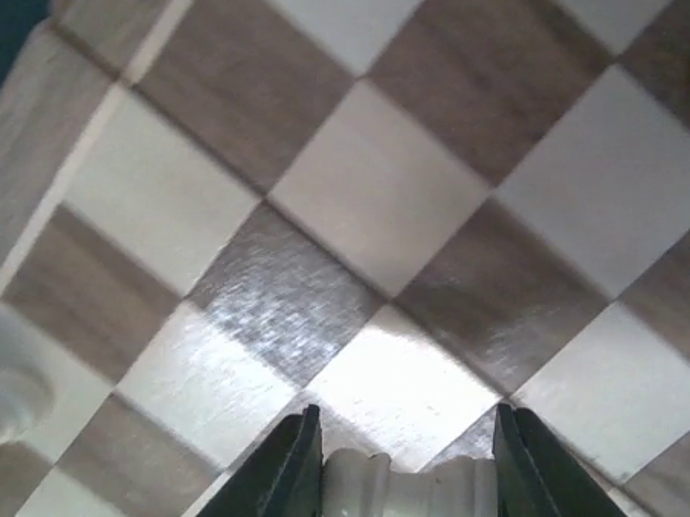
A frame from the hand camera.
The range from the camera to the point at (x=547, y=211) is 10.4 cm.
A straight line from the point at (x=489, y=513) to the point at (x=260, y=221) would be 6.4 cm long.
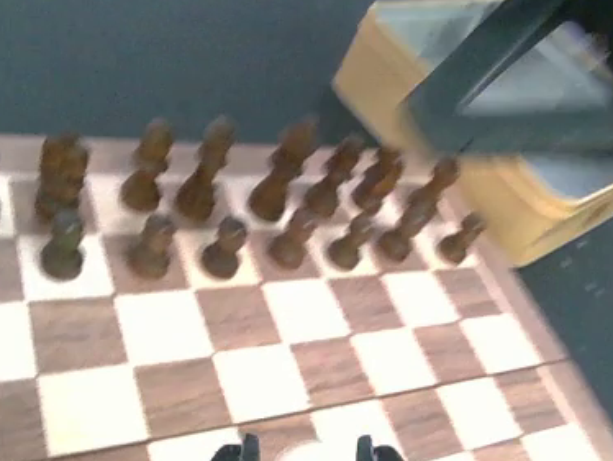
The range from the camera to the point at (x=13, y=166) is 26.2 cm.
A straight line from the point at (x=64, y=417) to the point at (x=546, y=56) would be 44.9 cm long.
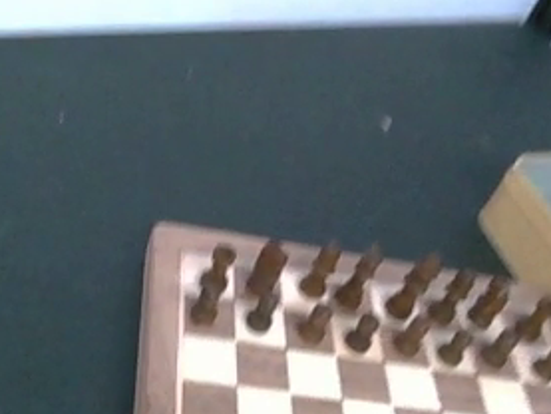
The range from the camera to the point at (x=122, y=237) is 50.9 cm.
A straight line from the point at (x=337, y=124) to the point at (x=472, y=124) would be 14.2 cm long.
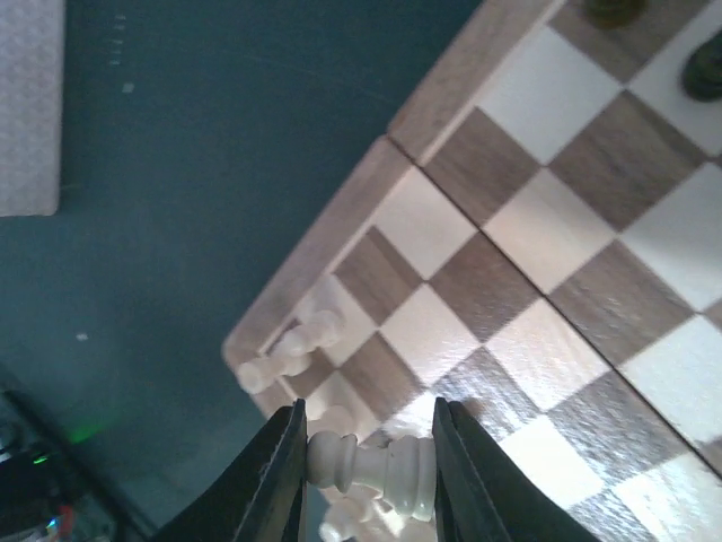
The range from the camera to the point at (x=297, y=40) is 20.8 cm.
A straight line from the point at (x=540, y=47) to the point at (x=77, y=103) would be 31.2 cm long.
